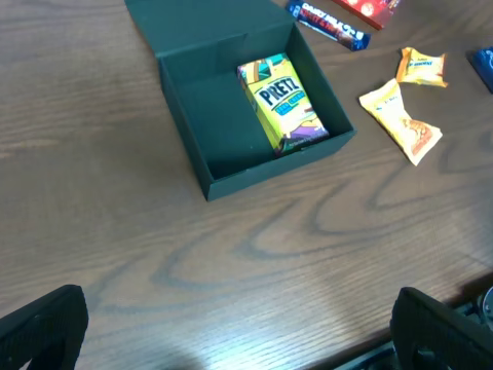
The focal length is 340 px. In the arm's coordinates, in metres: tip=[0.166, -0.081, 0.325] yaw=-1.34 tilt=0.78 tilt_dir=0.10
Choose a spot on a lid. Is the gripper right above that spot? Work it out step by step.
Lid: pixel (180, 24)
Spot straight below the gripper: (200, 296)
Error right in the image ~ -0.044 m
Error up in the image ~ 0.352 m
Image right, in the arm's axes = (cos(yaw), sin(yaw)) = (cos(-1.34), sin(-1.34)) = (0.229, -0.973)
Image up, in the arm's axes = (-sin(yaw), cos(yaw)) = (0.973, 0.229)
Move = error right * image right + error up * image up = -0.044 * (0.229, -0.973) + 0.352 * (0.973, 0.229) = (0.332, 0.123) m
Target = tip + move = (0.166, -0.081) + (0.332, 0.123) = (0.498, 0.042) m
Length of the move = sqrt(0.332**2 + 0.123**2) = 0.354 m
Lined up (within 0.02 m)? 0.354 >= 0.02, so no
